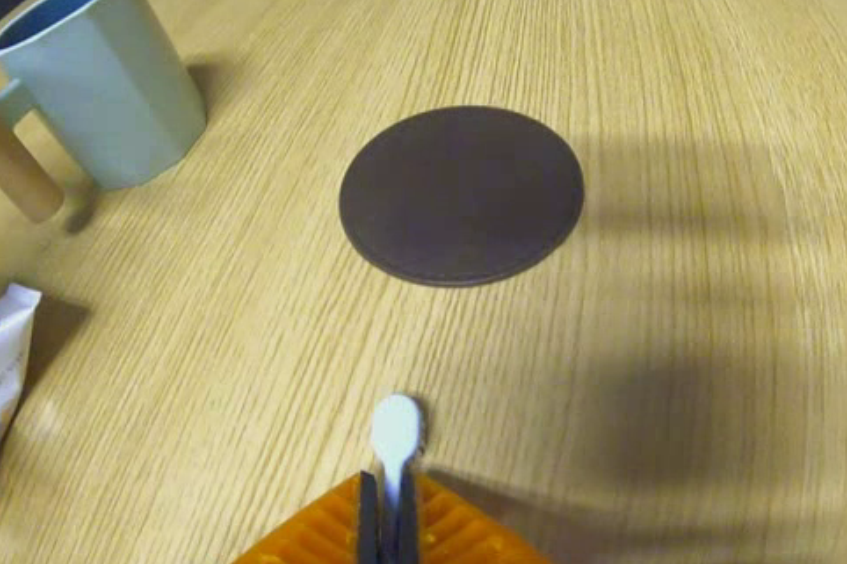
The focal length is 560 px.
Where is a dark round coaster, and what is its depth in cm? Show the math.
Position in the image: (464, 183)
Opposite edges: (340, 196), (582, 196)
Apparent span = 582 - 340 = 242 px
Real span ≈ 8.4 cm
Depth = focal length × real span / apparent span = 560 × 8.4 / 242 = 19.4 cm
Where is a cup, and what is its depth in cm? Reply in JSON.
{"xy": [88, 57], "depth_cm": 18.3}
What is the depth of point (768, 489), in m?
0.11
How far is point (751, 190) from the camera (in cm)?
16.3
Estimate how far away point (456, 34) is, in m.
0.26
